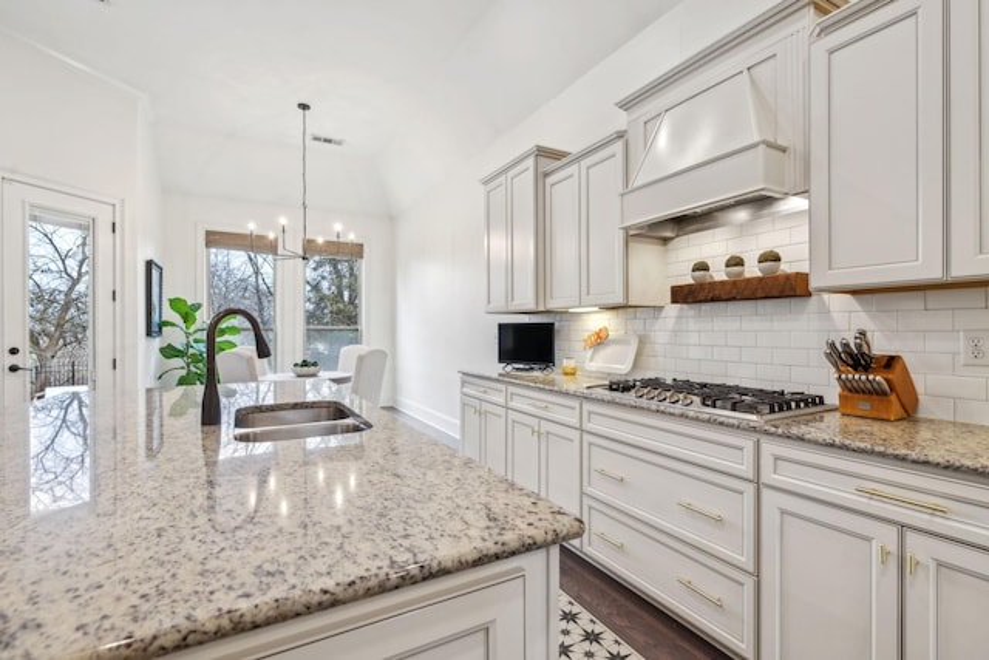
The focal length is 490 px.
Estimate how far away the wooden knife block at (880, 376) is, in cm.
176.0
